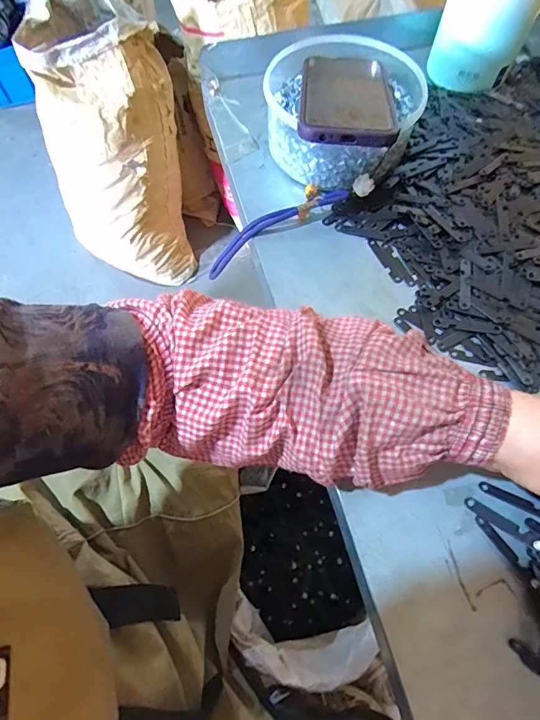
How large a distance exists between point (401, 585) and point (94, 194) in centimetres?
122.7

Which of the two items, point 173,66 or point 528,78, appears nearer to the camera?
point 528,78

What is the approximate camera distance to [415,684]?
0.846 feet

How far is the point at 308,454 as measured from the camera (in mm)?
269

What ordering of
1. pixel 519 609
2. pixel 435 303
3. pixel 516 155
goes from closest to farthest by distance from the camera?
pixel 519 609 < pixel 435 303 < pixel 516 155

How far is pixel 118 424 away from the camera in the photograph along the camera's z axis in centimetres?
25.7

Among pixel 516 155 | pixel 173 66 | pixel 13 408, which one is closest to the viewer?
pixel 13 408

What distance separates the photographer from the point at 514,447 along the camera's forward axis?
245 mm

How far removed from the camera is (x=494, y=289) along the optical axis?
0.365 meters

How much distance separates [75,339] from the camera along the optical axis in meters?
0.239

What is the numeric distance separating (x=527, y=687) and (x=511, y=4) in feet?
1.864

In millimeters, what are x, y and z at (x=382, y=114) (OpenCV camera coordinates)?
(92, -202, 358)

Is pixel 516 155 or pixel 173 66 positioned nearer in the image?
pixel 516 155

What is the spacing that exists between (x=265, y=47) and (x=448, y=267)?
1.121 ft

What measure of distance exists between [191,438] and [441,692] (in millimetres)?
212

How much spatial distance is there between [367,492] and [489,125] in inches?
15.89

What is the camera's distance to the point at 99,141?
1.061 m

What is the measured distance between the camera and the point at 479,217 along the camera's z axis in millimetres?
400

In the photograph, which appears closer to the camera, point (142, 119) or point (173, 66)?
point (142, 119)

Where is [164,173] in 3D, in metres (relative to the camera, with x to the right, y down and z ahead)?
(-0.289, -0.511, 1.195)

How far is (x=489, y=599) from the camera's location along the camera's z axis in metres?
0.279

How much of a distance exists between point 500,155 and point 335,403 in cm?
34.7

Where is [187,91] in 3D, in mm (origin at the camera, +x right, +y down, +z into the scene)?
(-261, -851, 1381)
